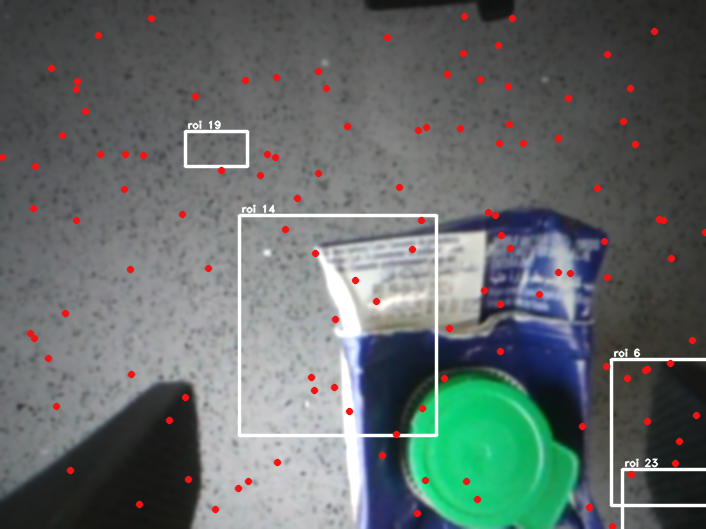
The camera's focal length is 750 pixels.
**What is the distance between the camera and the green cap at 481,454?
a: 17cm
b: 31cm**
a

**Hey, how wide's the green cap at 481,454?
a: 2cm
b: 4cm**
b

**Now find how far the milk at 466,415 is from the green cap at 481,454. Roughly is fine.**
1cm.

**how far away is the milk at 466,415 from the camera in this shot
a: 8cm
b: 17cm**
b

